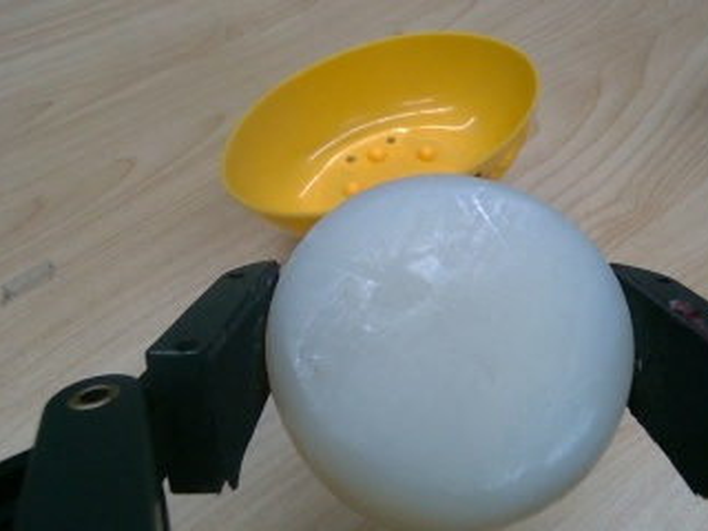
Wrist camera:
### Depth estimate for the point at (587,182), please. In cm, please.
22.3 cm.

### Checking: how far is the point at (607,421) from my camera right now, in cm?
7.2 cm.

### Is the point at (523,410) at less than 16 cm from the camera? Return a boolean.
True

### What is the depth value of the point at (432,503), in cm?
6.7 cm.

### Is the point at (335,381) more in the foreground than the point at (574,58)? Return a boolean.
True

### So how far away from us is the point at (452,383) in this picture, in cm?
7.1 cm.

